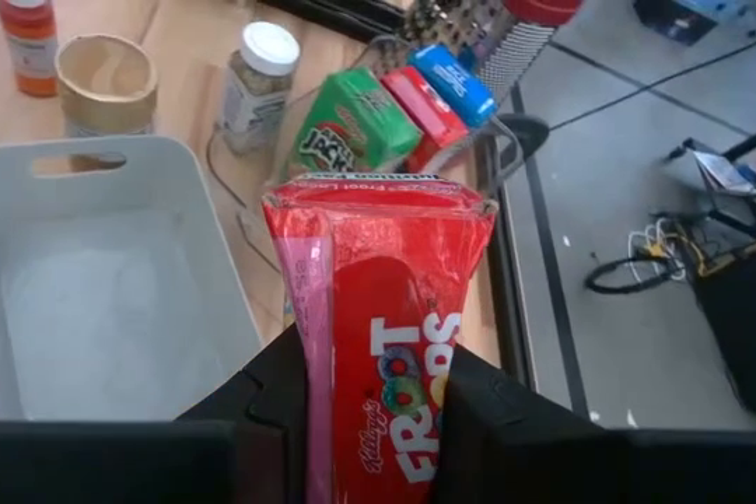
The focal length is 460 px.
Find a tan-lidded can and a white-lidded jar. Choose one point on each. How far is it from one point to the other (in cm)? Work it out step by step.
Tan-lidded can: pixel (107, 72), depth ≈ 28.1 cm
White-lidded jar: pixel (262, 65), depth ≈ 34.1 cm
Difference in the image plane ≈ 9.4 cm
Depth difference = 34.1 - 28.1 = 6.0 cm
Straight-line distance = √(difference in the image plane² + depth difference²) = √(9.4² + 6.0²) = 11.2 cm
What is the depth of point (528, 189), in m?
1.96
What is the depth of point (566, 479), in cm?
4.3
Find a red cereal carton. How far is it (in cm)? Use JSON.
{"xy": [380, 235], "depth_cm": 7.7}
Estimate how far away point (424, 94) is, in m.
0.34
